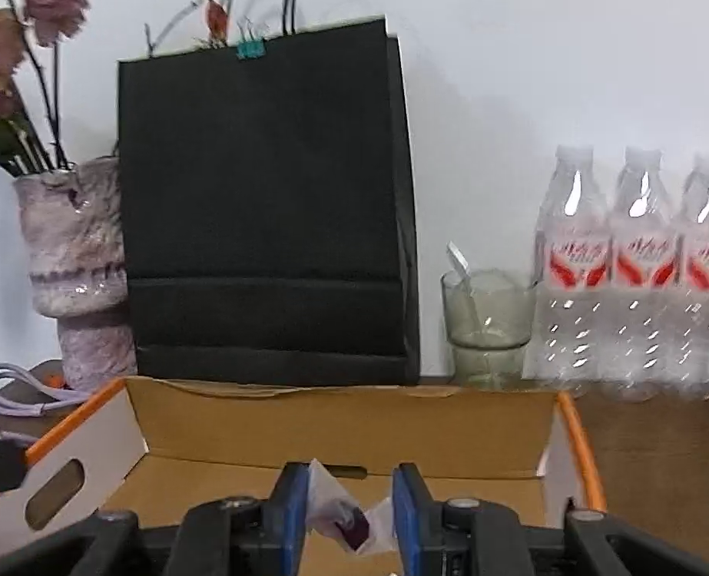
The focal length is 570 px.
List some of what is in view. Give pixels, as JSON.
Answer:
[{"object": "glass", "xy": [483, 326]}]

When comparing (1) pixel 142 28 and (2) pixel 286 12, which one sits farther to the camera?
(1) pixel 142 28

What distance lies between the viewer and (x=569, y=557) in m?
0.080

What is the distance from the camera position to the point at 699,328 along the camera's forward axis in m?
0.449

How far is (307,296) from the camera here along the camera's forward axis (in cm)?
45.7

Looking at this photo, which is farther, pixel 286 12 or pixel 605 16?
pixel 286 12

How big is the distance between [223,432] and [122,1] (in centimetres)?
47.3

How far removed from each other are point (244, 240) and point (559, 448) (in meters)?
0.290

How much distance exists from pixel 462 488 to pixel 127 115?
0.407 metres

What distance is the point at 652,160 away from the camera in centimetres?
43.4

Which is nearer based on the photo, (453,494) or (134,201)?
(453,494)

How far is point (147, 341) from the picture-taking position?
50.3 centimetres

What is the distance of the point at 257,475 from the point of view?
0.402 m

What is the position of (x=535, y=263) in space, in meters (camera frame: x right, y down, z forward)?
(0.166, -0.025, 0.510)

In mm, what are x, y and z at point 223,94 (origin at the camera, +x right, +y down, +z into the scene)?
(-107, -160, 444)

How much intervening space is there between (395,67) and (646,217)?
24.2 cm

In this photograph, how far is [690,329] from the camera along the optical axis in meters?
0.453

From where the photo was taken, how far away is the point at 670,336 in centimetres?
46.1
